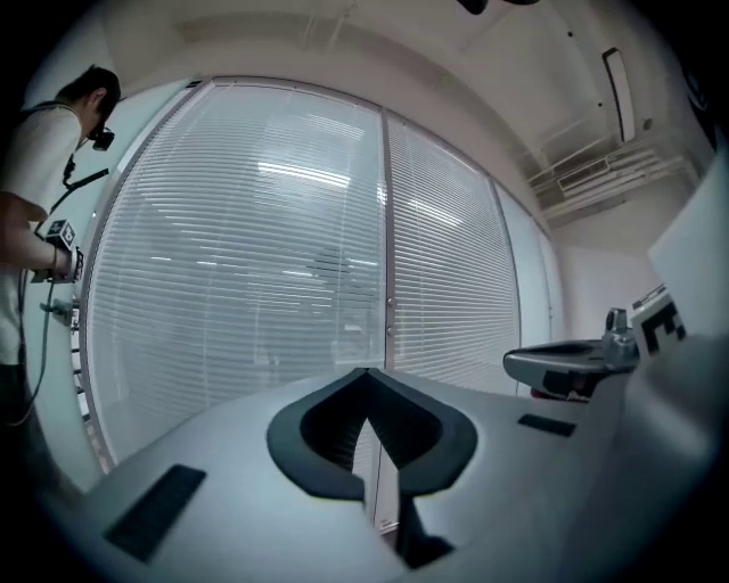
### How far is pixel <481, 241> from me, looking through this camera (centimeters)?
89cm.

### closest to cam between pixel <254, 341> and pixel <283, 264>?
I'd say pixel <254, 341>.

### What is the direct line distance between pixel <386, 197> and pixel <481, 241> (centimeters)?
My estimate is 65cm.

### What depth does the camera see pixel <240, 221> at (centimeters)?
Around 44cm.

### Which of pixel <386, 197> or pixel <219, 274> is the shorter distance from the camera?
Pixel <219, 274> is closer.

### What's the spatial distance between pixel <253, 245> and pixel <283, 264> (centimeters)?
Estimated: 11cm.

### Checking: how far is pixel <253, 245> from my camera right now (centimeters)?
Close to 45cm.

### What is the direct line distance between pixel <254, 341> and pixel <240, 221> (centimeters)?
Roughly 36cm.

